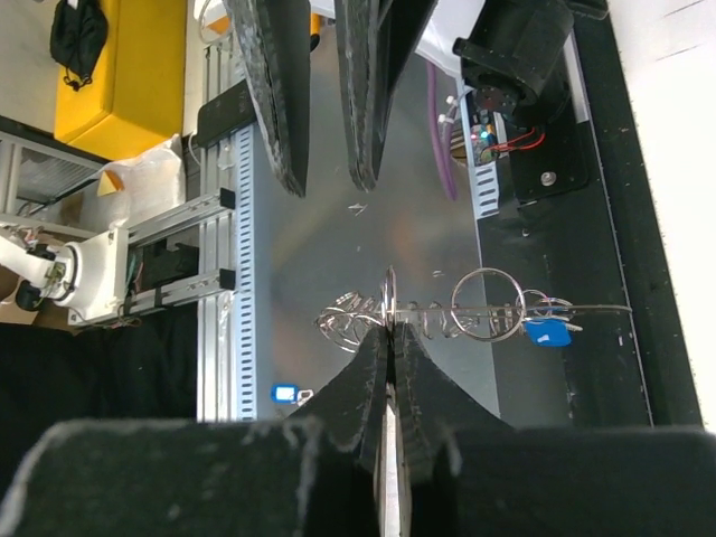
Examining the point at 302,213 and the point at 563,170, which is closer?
the point at 563,170

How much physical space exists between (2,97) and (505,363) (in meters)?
2.490

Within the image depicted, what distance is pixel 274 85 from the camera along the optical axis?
114 millimetres

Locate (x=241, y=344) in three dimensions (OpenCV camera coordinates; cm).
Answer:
(-16.1, 10.5, 68.3)

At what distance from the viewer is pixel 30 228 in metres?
2.247

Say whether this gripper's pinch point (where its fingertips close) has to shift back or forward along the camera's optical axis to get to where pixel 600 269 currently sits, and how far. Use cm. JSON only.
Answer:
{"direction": "forward", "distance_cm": 26.7}

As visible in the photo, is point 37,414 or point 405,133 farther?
point 37,414

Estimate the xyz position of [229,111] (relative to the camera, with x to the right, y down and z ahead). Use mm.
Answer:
(-198, -245, 769)

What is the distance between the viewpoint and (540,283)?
0.445m

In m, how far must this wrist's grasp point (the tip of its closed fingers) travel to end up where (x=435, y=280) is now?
0.373

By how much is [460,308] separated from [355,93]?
15.39 inches

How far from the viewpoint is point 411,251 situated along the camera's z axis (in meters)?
0.539

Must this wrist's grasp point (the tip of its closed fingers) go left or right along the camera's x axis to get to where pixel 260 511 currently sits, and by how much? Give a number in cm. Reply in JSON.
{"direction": "left", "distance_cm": 1.7}

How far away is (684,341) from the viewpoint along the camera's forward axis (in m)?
0.368

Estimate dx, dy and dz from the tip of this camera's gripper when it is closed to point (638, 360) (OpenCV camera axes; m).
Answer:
(0.225, 0.059, 0.237)

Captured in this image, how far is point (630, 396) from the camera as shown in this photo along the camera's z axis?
15.15 inches

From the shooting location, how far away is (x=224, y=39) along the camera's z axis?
2.752 ft

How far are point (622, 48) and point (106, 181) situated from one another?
2.553 meters

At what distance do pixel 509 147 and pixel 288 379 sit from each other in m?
0.385

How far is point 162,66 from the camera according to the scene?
2.273m

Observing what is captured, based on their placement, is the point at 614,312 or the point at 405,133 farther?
the point at 405,133

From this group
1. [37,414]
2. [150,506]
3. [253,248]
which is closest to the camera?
[150,506]

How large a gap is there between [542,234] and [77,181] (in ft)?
9.403

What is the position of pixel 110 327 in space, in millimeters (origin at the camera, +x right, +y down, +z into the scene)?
(-471, 113, 957)

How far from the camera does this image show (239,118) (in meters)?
0.750

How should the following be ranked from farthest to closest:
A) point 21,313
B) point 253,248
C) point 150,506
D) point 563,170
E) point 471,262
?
point 21,313
point 253,248
point 471,262
point 563,170
point 150,506

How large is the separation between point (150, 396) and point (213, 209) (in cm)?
39.8
